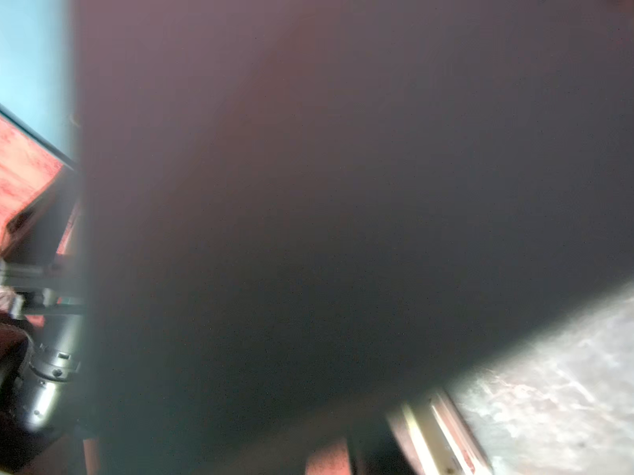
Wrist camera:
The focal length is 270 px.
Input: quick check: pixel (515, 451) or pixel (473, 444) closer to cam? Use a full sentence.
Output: The nearer to the camera, of pixel (515, 451) and pixel (473, 444), is pixel (515, 451).
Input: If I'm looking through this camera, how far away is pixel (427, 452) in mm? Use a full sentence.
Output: By my estimate, pixel (427, 452) is 221 mm from the camera.
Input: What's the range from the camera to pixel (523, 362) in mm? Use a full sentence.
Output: The distance from the camera to pixel (523, 362) is 152 mm.
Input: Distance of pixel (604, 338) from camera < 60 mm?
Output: No
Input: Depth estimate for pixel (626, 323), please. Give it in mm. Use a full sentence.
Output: The depth of pixel (626, 323) is 99 mm.
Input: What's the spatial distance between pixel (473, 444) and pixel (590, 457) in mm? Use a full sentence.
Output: The 3D distance between pixel (473, 444) and pixel (590, 457) comes to 109 mm.
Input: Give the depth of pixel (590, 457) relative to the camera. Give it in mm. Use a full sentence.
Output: Seen from the camera, pixel (590, 457) lies at a depth of 126 mm.
